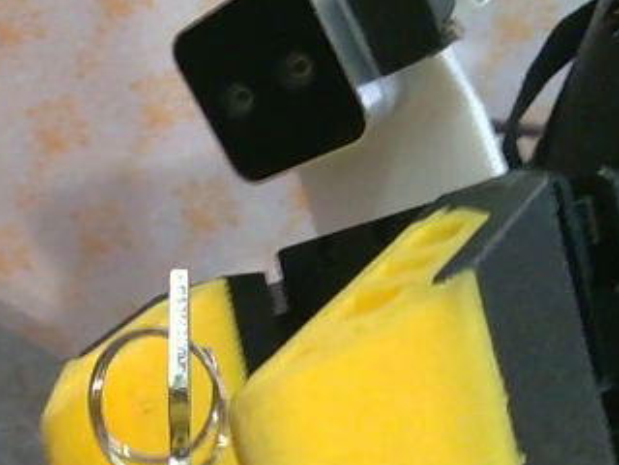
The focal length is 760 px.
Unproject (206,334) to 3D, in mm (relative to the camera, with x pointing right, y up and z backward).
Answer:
(-23, -23, -169)

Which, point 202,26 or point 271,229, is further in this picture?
point 271,229

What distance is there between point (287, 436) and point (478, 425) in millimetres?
25

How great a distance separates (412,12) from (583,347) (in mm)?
80

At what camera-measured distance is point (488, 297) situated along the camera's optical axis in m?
0.109

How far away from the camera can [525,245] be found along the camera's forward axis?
0.123 metres

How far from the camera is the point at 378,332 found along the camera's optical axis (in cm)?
10.6

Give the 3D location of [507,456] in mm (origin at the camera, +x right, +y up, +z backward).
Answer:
(26, -30, -104)

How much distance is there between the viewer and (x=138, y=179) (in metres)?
0.638

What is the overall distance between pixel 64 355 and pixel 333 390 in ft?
1.962

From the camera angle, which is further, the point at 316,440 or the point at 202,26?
the point at 202,26

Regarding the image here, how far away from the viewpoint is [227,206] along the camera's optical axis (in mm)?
643

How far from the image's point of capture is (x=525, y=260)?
0.121 m

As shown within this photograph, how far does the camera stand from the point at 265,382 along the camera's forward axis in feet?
0.347

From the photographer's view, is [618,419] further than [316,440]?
Yes

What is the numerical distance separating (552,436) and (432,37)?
9.2 cm

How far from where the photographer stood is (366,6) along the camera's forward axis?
172 millimetres

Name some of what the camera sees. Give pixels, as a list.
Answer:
- silver key (180, 423)
